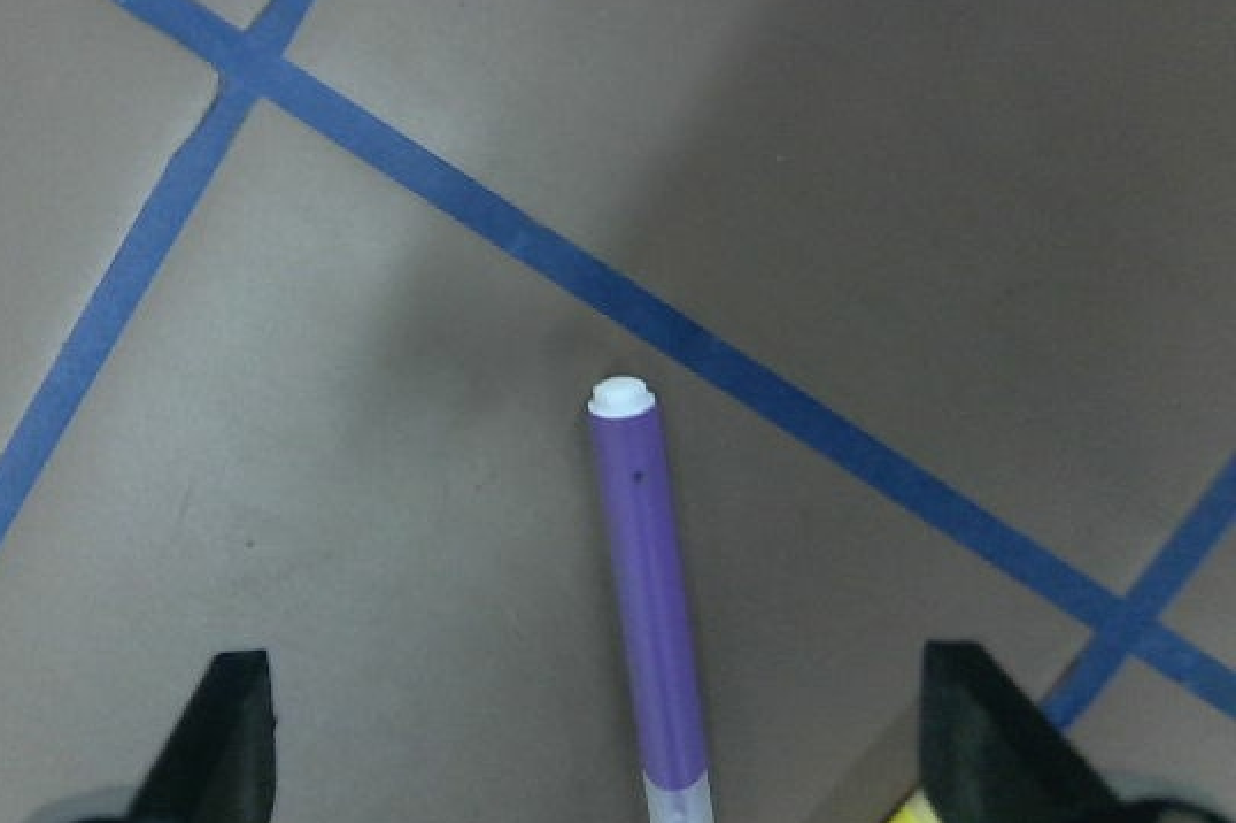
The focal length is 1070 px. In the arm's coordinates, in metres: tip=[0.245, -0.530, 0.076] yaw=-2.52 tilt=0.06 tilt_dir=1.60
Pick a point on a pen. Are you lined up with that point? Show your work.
Pen: pixel (653, 605)
Going straight down, the gripper lands at: (574, 469)
Error right in the image ≈ 0.017 m
Error up in the image ≈ -0.029 m
Image right, in the arm's axes = (cos(yaw), sin(yaw)) = (cos(-2.52), sin(-2.52)) = (-0.813, -0.582)
Image up, in the arm's axes = (-sin(yaw), cos(yaw)) = (0.582, -0.813)
Move = error right × image right + error up × image up = 0.017 × (-0.813, -0.582) + (-0.029) × (0.582, -0.813) = (-0.031, 0.014) m
Target = tip + move = (0.245, -0.530) + (-0.031, 0.014) = (0.214, -0.516) m
Distance to move = √((-0.031)² + 0.014²) = 0.034 m
Lined up (within 0.02 m)? 0.034 ≥ 0.02, so no
